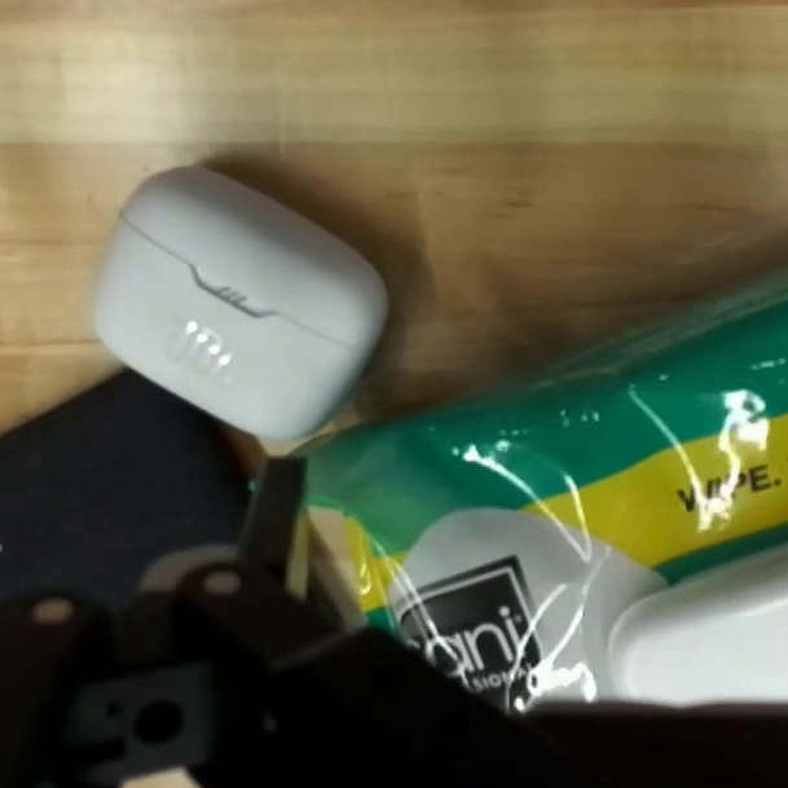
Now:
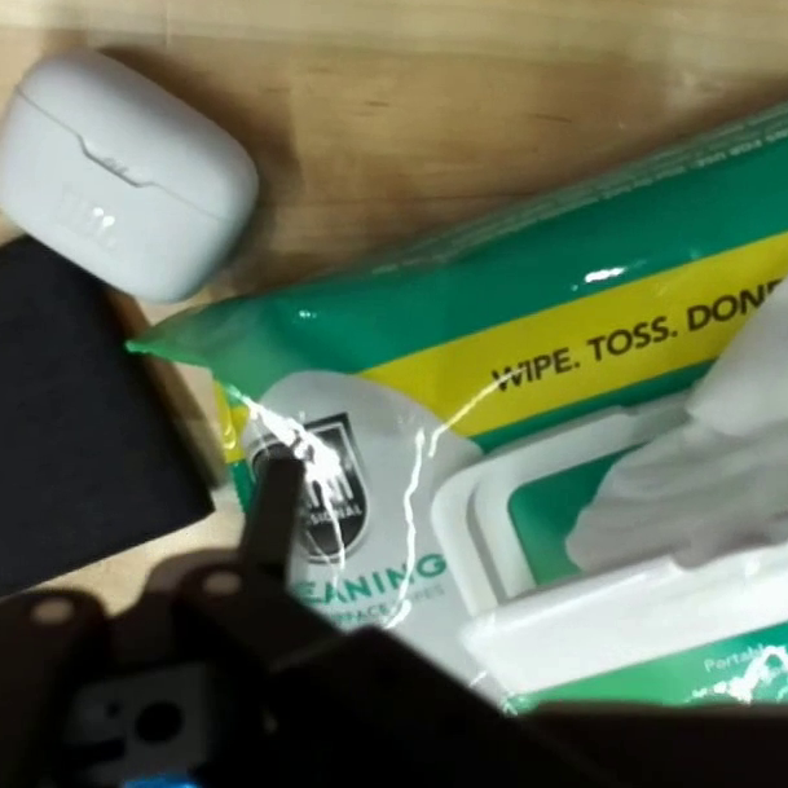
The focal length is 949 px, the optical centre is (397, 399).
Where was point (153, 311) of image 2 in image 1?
[274, 448]
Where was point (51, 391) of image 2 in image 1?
[162, 536]
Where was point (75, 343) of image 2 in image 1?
[187, 484]
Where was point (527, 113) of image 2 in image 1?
[693, 203]
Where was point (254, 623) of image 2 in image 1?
on the gripper
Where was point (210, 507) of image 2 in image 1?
hidden
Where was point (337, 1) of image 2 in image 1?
[469, 94]
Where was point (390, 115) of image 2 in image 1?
[532, 215]
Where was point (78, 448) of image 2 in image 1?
hidden
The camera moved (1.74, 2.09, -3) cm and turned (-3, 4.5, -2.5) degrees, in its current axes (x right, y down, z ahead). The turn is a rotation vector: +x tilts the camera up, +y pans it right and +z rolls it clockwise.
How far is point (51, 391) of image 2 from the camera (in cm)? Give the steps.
Same point in image 1: (162, 536)
Lens distortion: small
Corrected for the turn = (162, 536) rotated by (3, -4.5, 2.5) degrees = (78, 476)
Shift in y = 476 - 391 = 85 px
Pixels from centre = 476 - 399 = 77 px
Depth = (focal length * move down - pixels from centre * move ahead) / shift = (949 * 2.09 - 77 * (-3)) / 85 = (1983.41 - (-231)) / 85 = 2214.41 / 85 = 26.1 cm
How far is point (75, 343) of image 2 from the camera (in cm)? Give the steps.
Same point in image 1: (187, 484)
Lens distortion: small
Corrected for the turn = (187, 484) rotated by (3, -4.5, 2.5) degrees = (106, 424)
Shift in y = 424 - 343 = 81 px
Pixels from centre = 424 - 399 = 25 px
Depth = (focal length * move down - pixels from centre * move ahead) / shift = (949 * 2.09 - 25 * (-3)) / 81 = (1983.41 - (-75)) / 81 = 2058.41 / 81 = 25.4 cm
